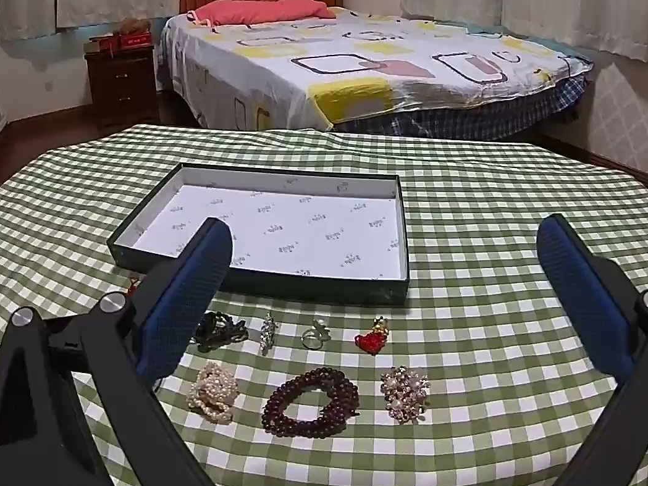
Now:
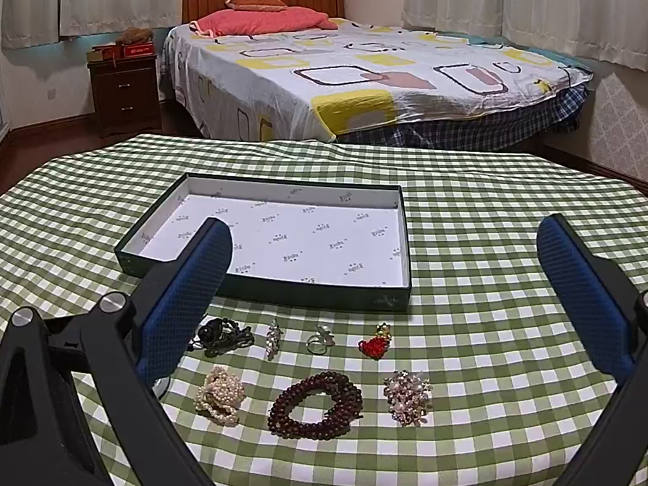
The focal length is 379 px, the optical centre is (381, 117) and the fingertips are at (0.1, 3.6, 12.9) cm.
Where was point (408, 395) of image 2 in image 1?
[406, 391]
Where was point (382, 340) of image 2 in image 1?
[379, 335]
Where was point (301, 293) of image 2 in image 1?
[296, 285]
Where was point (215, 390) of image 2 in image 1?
[208, 386]
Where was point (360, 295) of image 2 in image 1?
[357, 288]
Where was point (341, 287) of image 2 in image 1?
[337, 280]
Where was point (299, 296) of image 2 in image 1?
[295, 289]
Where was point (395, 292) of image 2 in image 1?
[393, 285]
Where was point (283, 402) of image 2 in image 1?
[277, 399]
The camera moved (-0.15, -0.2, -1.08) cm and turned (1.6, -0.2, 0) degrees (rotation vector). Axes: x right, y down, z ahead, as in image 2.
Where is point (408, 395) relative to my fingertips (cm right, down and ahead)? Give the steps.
In image 1: (406, 391)
Lens distortion: too large to triangulate
Estimated depth ≈ 23.4 cm
Right of the camera ≈ 2.2 cm
Down from the camera ≈ 21.5 cm
From the fingertips = (right, down, depth) − fingertips = (2.2, 21.5, 23.4) − (0.1, 3.6, 12.9) = (2.1, 17.9, 10.5) cm
Is that point where the fingertips would close? no
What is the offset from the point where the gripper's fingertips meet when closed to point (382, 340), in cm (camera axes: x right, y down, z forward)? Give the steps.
In image 1: (379, 335)
Lens distortion: too large to triangulate
Estimated depth ≈ 29.5 cm
Right of the camera ≈ 0.1 cm
Down from the camera ≈ 19.9 cm
From the fingertips = (right, down, depth) − fingertips = (0.1, 19.9, 29.5) − (0.1, 3.6, 12.9) = (0.0, 16.3, 16.6) cm
Is that point where the fingertips would close? no
